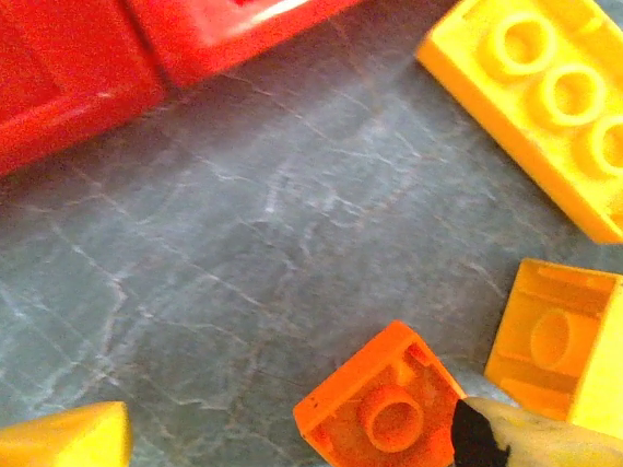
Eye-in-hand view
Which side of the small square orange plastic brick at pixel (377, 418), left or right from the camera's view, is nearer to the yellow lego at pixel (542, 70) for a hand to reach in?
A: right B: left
A
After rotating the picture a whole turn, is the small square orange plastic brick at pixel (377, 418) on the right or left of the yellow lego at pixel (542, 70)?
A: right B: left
B
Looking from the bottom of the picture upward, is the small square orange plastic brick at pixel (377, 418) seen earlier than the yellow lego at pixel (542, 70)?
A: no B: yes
B
